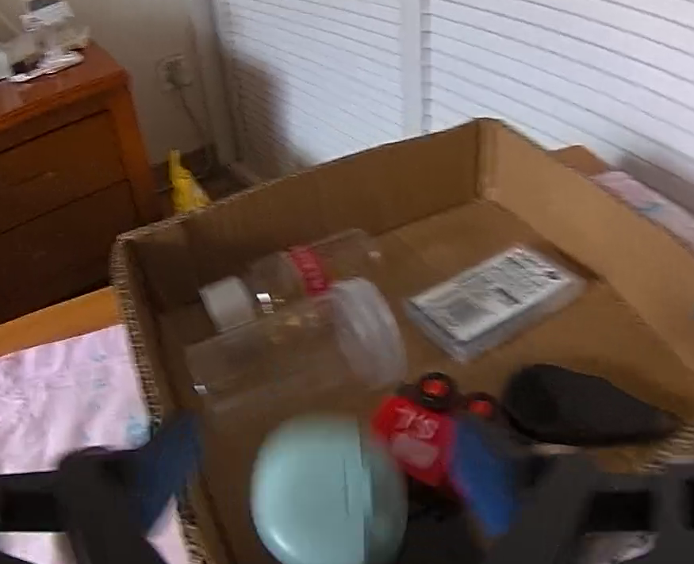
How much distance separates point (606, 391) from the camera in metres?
0.250

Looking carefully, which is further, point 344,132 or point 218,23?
point 218,23

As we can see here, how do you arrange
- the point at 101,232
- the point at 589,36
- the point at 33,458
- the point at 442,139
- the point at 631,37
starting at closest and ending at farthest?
the point at 33,458 → the point at 442,139 → the point at 631,37 → the point at 589,36 → the point at 101,232

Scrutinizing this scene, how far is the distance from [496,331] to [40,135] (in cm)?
89.2

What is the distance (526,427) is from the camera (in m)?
0.241

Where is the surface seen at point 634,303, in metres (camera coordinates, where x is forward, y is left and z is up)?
(0.298, -0.158, -0.012)

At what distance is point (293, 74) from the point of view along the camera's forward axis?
114.1cm

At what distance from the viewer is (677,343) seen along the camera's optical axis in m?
0.273

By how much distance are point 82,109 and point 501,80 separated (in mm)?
692

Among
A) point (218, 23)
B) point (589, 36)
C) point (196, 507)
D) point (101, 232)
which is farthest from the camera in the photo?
point (218, 23)

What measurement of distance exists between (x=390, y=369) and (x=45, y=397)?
0.663 feet

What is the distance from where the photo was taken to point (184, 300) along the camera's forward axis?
1.100 feet

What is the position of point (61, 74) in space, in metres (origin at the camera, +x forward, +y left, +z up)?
(0.948, 0.521, 0.381)

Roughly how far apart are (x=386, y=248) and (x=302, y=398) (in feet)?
0.427

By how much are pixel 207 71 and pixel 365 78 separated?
0.647 metres

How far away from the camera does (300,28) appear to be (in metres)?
1.034

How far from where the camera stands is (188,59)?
1.377 m

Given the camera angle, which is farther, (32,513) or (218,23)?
(218,23)

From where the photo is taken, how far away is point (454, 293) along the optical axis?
313 mm

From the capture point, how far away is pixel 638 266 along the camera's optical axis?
0.287m

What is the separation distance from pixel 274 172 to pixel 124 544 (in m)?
1.406

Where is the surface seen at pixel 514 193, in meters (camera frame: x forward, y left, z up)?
(0.376, -0.110, 0.058)
